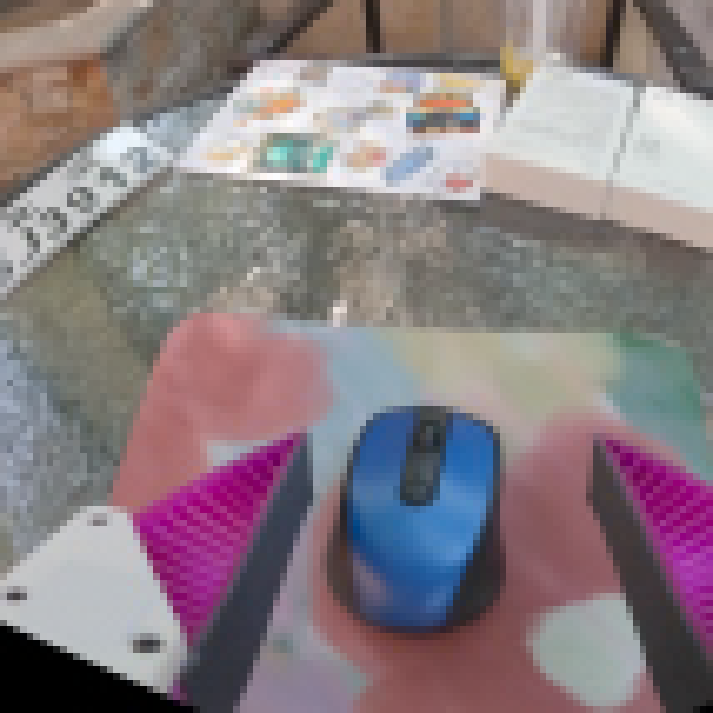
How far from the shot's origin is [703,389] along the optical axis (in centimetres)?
23.3

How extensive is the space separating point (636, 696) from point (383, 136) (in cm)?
35.0

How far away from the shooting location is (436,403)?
0.25m

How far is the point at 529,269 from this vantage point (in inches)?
11.33

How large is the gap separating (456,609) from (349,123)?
12.53 inches

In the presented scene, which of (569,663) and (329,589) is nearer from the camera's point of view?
(569,663)

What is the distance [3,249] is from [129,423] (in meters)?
0.19

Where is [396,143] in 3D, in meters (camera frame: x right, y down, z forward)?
(0.024, -0.138, 0.361)

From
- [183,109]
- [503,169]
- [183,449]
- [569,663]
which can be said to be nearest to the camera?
[569,663]

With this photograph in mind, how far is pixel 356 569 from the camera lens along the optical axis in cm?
19.1

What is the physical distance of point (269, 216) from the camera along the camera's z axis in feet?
1.10

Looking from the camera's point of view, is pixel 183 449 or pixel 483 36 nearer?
pixel 183 449

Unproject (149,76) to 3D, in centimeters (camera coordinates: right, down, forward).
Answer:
(-64.2, -78.1, 150.6)

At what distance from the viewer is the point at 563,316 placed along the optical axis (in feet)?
0.88

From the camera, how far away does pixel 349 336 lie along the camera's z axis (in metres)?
0.28

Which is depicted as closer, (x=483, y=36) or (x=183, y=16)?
(x=183, y=16)

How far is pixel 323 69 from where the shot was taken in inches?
16.94

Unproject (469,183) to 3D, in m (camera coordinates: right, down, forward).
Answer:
(0.066, -0.102, 0.330)

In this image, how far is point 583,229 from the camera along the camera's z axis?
29.8cm

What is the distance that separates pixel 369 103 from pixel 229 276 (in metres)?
0.18

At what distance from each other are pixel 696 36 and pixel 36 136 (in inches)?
76.41

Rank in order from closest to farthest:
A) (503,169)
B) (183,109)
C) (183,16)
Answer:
(503,169) → (183,109) → (183,16)

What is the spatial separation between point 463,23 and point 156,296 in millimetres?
1909
